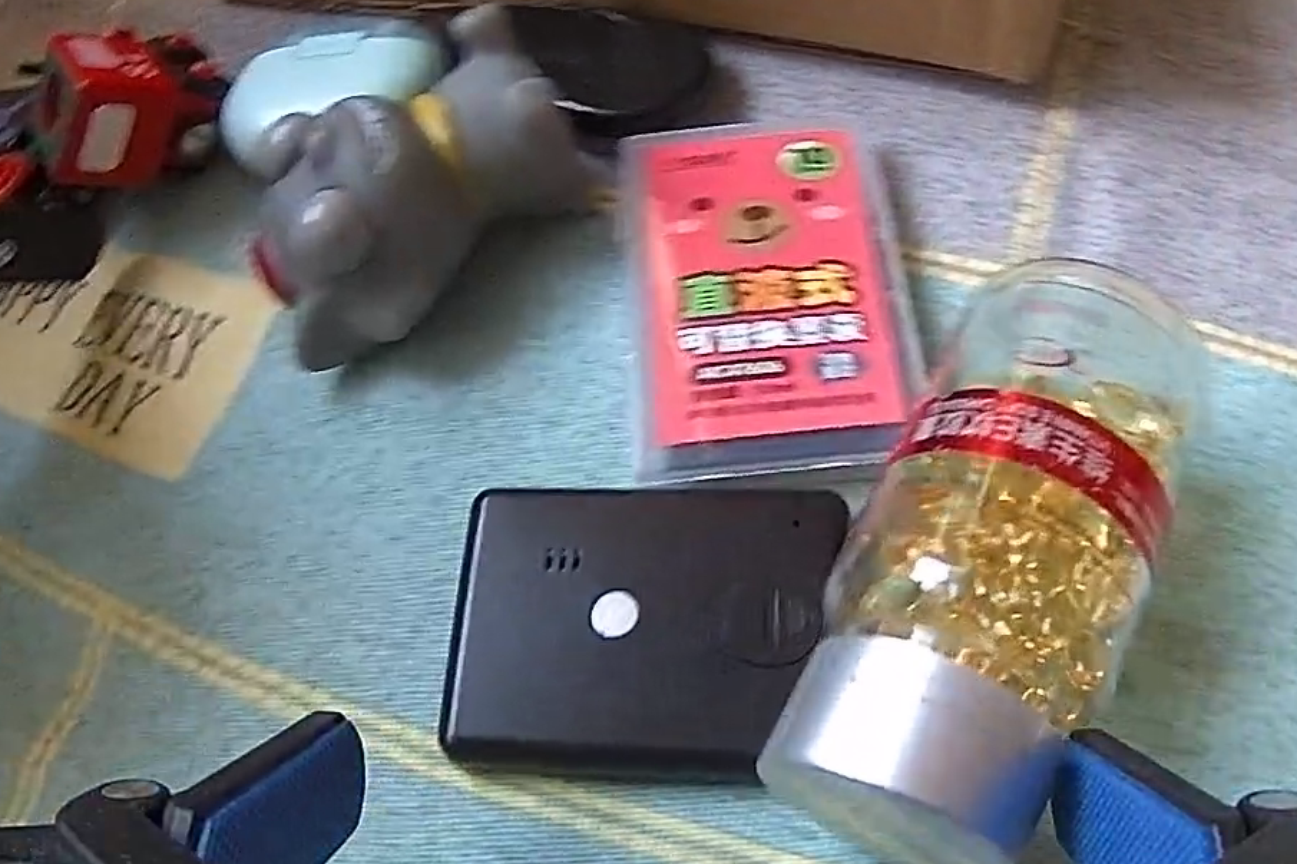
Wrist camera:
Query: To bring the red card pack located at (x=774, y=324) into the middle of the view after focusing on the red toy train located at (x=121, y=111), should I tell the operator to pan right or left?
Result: right
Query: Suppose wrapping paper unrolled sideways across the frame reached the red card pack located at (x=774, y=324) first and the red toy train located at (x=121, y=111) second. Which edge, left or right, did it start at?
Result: right
